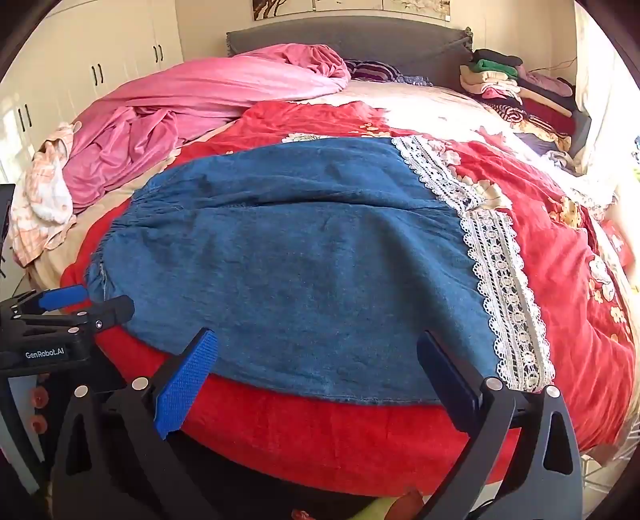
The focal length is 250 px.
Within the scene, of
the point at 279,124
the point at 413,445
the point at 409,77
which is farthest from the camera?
the point at 409,77

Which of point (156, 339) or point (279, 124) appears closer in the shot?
point (156, 339)

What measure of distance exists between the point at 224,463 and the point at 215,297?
0.465ft

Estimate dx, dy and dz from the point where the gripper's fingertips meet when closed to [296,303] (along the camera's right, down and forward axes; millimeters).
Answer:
(-18, -6, 58)

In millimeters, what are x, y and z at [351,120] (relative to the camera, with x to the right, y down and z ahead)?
(79, -340, 510)

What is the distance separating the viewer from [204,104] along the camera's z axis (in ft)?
1.86

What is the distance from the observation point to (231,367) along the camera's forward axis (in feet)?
0.52

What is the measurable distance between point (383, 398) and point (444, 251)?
14.1cm

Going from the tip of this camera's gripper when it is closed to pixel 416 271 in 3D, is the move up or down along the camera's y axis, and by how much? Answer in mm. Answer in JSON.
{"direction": "up", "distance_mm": 30}

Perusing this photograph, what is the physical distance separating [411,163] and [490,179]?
0.14 m

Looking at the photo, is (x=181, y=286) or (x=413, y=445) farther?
(x=181, y=286)

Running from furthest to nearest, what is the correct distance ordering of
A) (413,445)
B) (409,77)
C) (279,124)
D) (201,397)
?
(409,77)
(279,124)
(201,397)
(413,445)

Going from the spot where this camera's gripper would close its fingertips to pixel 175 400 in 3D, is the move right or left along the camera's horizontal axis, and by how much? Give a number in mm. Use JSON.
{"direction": "left", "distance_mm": 52}

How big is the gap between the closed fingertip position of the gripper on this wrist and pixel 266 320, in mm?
66

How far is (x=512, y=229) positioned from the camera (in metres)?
0.21

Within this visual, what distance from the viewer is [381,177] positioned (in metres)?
0.31

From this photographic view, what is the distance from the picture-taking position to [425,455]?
11.8 cm

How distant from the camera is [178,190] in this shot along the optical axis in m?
0.30

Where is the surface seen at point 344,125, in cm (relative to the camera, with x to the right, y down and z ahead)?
(5.8, -30.4, 48.1)

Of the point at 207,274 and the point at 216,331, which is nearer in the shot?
the point at 216,331

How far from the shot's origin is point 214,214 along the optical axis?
252 mm

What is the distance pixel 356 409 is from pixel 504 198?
12.89 inches

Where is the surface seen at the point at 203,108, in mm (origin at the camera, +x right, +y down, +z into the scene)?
(-346, -468, 577)

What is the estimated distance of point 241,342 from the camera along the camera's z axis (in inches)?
6.68

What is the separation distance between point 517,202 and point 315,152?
31.3 centimetres

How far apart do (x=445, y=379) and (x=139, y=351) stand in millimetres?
228

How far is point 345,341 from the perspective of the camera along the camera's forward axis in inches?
6.53
